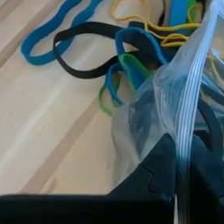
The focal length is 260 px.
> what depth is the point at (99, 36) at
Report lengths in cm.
Somewhere near 29.0 cm.
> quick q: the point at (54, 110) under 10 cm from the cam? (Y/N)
N
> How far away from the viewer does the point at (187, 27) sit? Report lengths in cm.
Looks like 25.0 cm.
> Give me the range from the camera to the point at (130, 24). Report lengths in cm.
27.5 cm or so.
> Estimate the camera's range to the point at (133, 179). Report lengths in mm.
It's 67 mm away.
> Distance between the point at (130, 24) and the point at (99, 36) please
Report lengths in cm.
About 3.8 cm.
